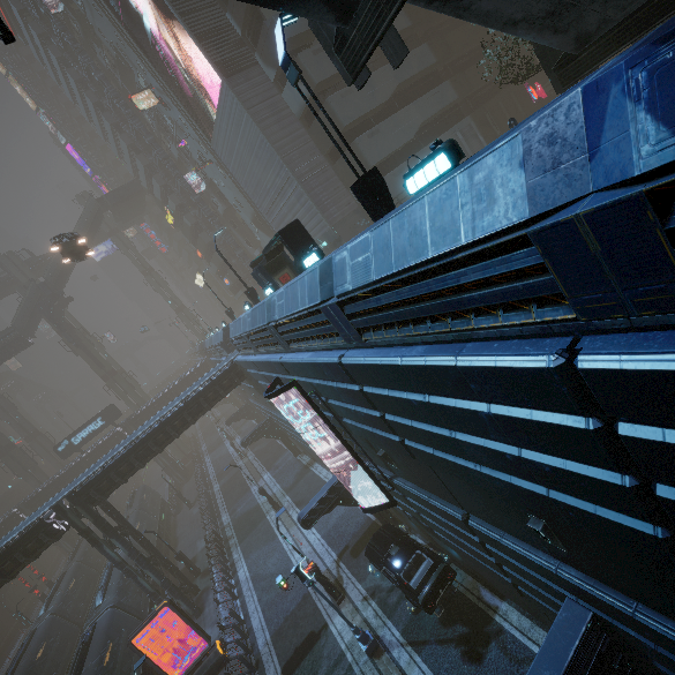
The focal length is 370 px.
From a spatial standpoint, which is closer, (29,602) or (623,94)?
(623,94)

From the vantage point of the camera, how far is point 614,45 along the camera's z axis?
910 centimetres

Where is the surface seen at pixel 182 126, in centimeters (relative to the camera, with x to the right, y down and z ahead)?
(-1598, -2193, 3787)

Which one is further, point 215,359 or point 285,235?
point 215,359

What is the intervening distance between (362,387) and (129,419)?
50938 millimetres

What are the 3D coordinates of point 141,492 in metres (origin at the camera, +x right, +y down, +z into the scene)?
(-23.99, 18.87, 46.48)

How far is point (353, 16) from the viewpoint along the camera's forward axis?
6672 mm

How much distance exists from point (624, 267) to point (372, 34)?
6415 mm

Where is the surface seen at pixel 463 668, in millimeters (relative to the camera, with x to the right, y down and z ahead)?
(4415, 11549, 13220)

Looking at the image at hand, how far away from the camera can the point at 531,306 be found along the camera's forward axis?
4.34 metres

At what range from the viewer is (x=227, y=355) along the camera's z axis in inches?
1192

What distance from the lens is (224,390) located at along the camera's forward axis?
26.8 metres

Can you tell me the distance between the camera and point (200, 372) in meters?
54.0

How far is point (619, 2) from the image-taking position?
321 inches

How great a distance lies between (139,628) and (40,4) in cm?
5807

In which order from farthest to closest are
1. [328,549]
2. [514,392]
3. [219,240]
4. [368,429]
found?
[219,240], [328,549], [368,429], [514,392]

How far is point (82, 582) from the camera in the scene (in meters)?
35.7

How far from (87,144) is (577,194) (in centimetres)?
9621

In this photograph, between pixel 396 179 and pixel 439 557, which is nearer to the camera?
pixel 439 557

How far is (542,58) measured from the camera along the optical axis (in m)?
10.3

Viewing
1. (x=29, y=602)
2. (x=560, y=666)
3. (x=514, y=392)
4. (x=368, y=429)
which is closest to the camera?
(x=514, y=392)

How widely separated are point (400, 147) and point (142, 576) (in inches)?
1341

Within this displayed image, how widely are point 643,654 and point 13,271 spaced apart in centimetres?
8361
